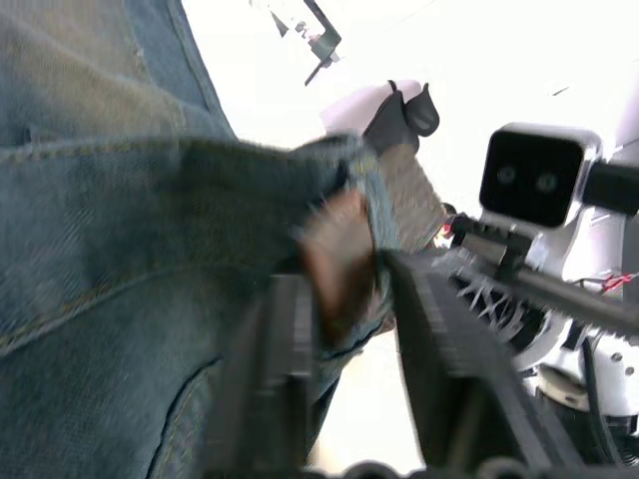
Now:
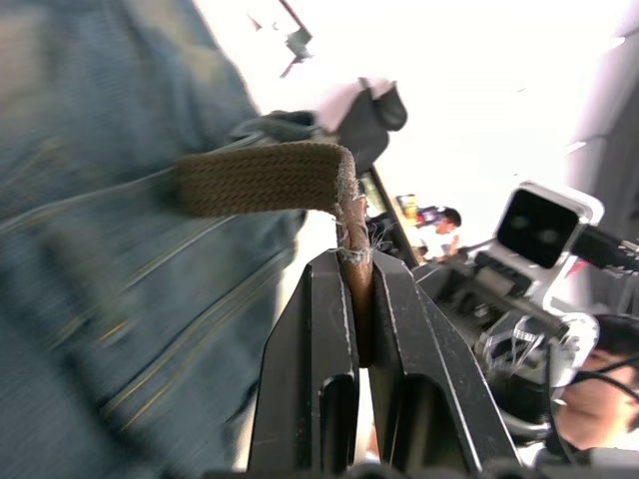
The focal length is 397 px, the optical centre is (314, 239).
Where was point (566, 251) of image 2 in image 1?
moved
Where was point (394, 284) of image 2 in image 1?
on the gripper
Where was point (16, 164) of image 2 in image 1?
out of view
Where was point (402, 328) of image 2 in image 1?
on the gripper
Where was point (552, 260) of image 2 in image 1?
moved
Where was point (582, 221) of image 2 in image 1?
moved
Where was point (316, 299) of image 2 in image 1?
on the gripper
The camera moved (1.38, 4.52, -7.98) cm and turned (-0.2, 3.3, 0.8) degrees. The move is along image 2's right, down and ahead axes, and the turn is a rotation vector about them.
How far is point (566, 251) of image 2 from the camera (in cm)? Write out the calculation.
Same point in image 1: it moved, so can't triangulate
Depth by eye ≈ 21.2 cm
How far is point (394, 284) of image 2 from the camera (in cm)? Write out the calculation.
Same point in image 1: it moves with the camera, so can't triangulate
Depth by eye ≈ 7.7 cm
